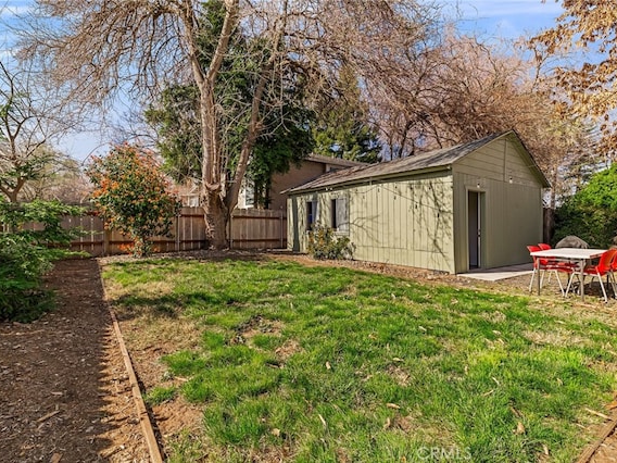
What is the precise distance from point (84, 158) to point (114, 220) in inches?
150

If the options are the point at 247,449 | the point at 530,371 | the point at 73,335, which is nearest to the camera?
the point at 247,449

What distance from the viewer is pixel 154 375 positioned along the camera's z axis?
10.6ft

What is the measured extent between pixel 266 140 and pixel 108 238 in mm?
7003

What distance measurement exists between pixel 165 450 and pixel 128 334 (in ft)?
8.00

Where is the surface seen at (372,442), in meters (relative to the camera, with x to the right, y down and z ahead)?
(0.39, 1.29, 2.18)

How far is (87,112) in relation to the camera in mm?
9970

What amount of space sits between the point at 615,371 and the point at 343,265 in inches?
267

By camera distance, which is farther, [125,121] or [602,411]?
[125,121]

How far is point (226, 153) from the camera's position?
46.0ft

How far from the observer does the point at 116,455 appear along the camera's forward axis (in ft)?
7.12

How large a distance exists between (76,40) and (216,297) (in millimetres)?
7686

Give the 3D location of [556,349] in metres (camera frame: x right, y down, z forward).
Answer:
(2.53, 1.20, 3.66)

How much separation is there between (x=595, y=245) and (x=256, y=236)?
41.8 ft

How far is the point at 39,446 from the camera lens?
7.39ft

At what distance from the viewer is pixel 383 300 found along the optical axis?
5.48 metres

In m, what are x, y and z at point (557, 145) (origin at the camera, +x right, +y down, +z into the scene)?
(11.80, -4.09, 17.00)

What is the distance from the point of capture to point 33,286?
4290mm

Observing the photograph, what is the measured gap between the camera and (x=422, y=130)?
53.9ft

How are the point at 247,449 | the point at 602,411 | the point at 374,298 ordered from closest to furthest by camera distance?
1. the point at 247,449
2. the point at 602,411
3. the point at 374,298

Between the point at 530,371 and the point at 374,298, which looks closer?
the point at 530,371

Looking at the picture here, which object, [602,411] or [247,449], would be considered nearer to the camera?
[247,449]

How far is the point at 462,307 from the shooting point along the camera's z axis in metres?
5.24
